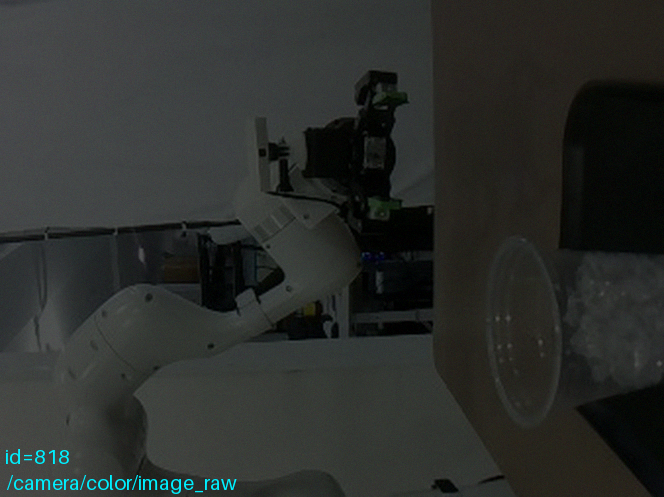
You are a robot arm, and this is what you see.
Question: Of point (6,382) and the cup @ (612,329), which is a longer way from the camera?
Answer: point (6,382)

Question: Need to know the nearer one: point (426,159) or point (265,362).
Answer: point (265,362)

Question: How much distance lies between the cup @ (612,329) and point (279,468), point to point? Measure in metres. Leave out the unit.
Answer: 1.82

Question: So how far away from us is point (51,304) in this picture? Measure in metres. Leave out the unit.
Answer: 4.88

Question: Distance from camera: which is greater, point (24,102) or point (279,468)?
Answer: point (24,102)

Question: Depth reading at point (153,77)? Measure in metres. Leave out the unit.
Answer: 2.36

